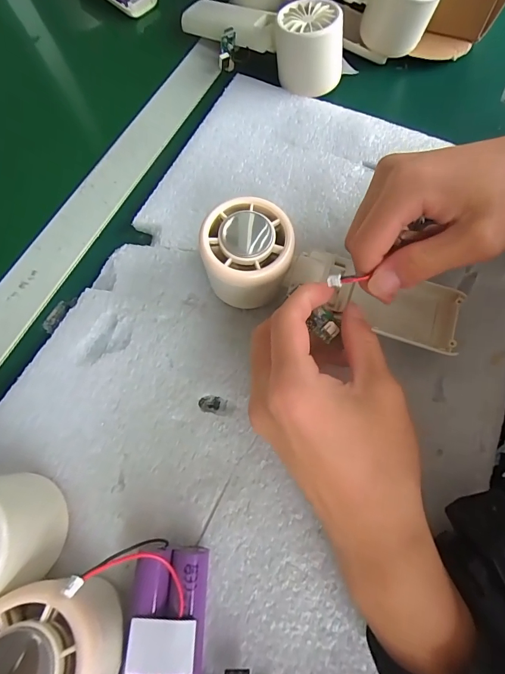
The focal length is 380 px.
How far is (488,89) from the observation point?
0.321 meters

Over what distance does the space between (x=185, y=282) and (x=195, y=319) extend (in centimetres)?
2.8

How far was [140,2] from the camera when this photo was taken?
1.177 feet

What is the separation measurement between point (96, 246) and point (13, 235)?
2.461 feet

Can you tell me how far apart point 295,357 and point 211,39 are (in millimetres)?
336

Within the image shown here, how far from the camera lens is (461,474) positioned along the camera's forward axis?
224 mm

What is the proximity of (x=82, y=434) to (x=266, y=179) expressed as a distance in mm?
219

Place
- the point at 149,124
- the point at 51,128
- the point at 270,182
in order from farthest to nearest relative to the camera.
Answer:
the point at 51,128, the point at 149,124, the point at 270,182

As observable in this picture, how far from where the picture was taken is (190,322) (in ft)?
0.851

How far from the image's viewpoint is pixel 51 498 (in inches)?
8.43

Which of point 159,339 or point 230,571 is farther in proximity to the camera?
point 159,339

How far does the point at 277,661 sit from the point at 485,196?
24.7 centimetres

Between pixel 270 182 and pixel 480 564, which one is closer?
pixel 480 564

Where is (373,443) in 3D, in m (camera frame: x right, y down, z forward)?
(0.052, 0.044, 0.166)

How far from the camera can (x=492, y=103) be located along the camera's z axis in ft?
1.042

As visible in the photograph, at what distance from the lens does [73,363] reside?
0.833 ft

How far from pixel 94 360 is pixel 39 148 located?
755 mm

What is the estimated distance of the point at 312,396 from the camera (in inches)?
6.59

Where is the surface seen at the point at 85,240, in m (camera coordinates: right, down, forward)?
(-0.127, -0.075, 0.290)

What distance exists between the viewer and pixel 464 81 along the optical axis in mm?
321

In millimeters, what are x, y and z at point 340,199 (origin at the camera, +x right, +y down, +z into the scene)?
(68, -106, 279)

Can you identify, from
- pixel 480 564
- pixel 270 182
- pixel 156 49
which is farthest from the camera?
pixel 156 49

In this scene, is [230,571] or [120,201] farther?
[120,201]
